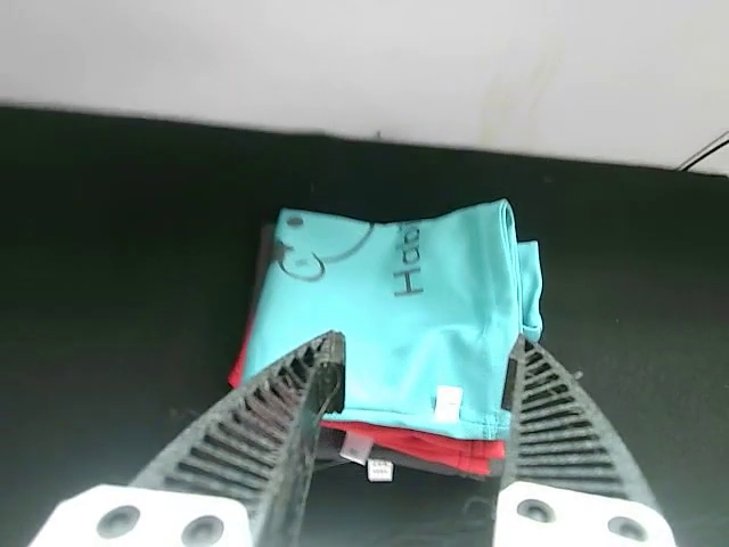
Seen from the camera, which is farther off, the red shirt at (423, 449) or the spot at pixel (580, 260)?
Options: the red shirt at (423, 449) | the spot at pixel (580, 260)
the spot at pixel (580, 260)
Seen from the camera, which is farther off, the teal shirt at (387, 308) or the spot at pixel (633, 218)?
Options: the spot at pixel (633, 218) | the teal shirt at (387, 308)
the spot at pixel (633, 218)
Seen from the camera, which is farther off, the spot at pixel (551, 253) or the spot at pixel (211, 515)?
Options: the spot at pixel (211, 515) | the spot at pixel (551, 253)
the spot at pixel (551, 253)
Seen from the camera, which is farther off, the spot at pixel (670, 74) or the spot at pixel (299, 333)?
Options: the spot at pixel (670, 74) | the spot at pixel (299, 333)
the spot at pixel (670, 74)
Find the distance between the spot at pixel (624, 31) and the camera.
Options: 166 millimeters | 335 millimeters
335 millimeters
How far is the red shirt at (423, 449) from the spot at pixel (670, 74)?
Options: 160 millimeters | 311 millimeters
311 millimeters
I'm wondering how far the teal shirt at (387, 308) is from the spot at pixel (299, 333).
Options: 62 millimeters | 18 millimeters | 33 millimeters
62 millimeters
